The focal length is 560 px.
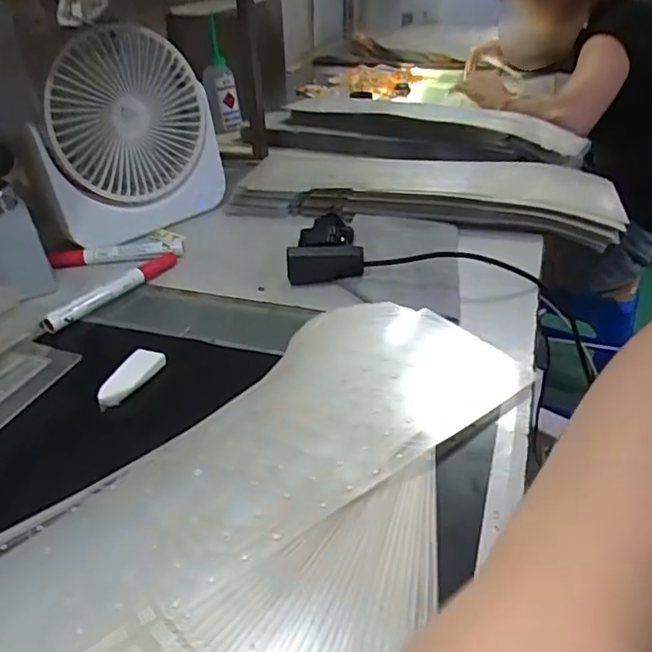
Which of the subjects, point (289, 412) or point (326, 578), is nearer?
point (326, 578)

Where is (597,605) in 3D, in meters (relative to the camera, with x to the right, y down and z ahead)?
(0.079, 0.081, 0.163)

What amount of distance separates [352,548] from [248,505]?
0.199ft

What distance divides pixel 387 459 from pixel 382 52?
136.9 centimetres

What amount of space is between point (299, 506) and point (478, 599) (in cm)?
13.8

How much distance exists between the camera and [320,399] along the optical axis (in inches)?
14.68

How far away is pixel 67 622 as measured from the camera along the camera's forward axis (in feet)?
0.853

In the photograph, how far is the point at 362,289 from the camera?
51.0cm

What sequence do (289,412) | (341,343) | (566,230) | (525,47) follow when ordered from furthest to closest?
(525,47), (566,230), (341,343), (289,412)

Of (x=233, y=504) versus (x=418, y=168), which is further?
(x=418, y=168)

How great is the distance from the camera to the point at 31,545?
11.83 inches

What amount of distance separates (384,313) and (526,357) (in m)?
0.115

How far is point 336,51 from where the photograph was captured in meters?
1.459

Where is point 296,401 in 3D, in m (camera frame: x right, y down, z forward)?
(-0.019, 0.050, 0.369)

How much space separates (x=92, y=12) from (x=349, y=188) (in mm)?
304

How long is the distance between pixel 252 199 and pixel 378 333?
0.997ft

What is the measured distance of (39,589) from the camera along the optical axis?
0.906 feet

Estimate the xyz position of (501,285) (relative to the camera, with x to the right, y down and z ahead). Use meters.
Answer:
(0.157, -0.036, 0.502)

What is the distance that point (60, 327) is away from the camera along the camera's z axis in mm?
472

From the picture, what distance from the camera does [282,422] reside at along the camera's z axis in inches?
13.84

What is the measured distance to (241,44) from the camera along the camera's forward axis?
72.6cm

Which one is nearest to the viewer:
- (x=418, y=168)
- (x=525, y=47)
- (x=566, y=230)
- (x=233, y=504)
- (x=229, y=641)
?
(x=229, y=641)

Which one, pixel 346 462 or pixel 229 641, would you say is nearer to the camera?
pixel 229 641
